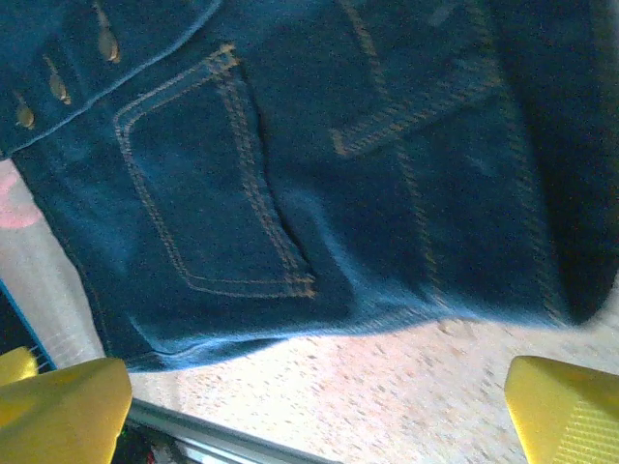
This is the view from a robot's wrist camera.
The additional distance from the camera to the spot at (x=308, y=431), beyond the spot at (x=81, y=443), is 20.5 cm.
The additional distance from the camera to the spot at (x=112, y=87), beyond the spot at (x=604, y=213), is 10.9 cm.
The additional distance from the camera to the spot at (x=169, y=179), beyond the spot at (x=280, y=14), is 8.2 cm.
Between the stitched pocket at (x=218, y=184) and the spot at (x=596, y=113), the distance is 16.7 cm.
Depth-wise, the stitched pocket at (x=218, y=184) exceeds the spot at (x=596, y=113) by 9.8 cm.
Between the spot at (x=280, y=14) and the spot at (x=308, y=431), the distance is 27.0 cm.
